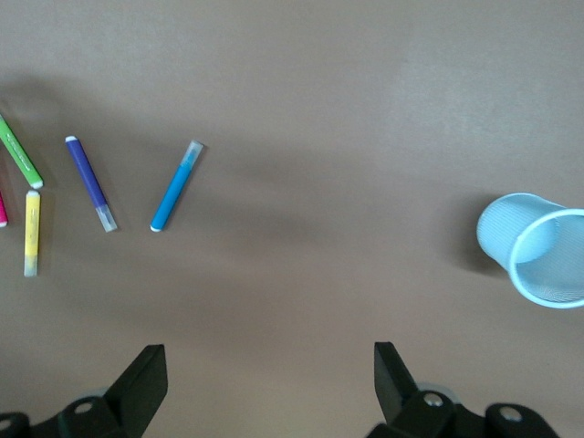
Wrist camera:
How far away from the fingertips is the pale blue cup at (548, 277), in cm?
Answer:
32.4 cm.
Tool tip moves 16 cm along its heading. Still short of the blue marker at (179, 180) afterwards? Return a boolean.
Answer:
True
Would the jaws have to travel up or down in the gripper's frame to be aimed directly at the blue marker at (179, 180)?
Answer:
Up.
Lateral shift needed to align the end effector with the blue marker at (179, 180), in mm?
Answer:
Left 130 mm.
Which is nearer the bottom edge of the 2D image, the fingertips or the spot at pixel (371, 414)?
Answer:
The spot at pixel (371, 414).
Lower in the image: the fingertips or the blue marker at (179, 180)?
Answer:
The fingertips.
